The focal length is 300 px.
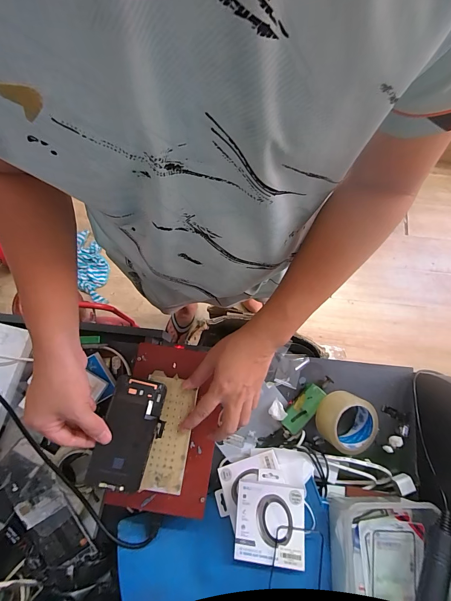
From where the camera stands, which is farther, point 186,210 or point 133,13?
point 186,210

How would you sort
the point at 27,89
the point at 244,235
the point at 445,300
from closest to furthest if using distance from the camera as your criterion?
the point at 27,89
the point at 244,235
the point at 445,300

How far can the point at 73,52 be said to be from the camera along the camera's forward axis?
158 mm

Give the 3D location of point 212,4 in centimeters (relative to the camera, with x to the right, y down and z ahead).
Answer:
(-0.6, -14.2, 14.2)

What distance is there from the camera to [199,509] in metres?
0.468

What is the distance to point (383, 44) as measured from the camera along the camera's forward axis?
154 millimetres

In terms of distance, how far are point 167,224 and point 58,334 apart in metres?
0.200

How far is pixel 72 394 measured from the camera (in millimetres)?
352

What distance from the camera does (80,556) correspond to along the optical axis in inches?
19.36

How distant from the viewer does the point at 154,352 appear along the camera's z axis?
0.528 metres

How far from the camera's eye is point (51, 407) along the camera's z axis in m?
0.342

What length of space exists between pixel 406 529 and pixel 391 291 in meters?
1.186

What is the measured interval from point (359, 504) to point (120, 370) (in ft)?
1.559

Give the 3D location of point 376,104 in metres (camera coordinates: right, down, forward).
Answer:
(0.094, -0.123, 0.185)

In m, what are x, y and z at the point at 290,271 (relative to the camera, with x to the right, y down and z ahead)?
(0.088, -0.039, 0.404)

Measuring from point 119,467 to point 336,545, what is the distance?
354 millimetres

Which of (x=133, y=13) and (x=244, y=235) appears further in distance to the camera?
(x=244, y=235)

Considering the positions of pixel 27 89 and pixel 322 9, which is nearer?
pixel 322 9

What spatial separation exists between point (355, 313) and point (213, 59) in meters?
1.420

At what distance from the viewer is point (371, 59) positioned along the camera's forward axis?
15.9 cm

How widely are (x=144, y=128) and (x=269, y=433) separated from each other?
0.546 m

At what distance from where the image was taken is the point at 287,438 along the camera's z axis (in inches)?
22.32

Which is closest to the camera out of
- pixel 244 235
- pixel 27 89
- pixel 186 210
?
pixel 27 89
